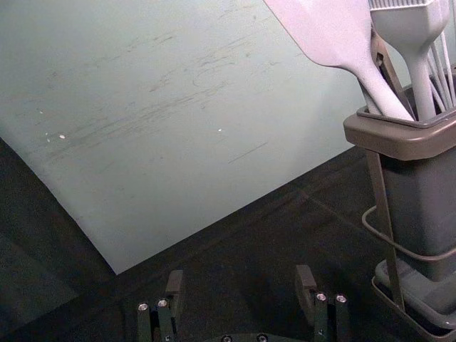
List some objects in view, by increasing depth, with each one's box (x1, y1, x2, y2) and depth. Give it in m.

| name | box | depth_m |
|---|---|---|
| white basting brush | [368, 0, 450, 120] | 0.139 |
| dark gray utensil holder | [343, 108, 456, 281] | 0.147 |
| white spatula | [264, 0, 413, 120] | 0.156 |

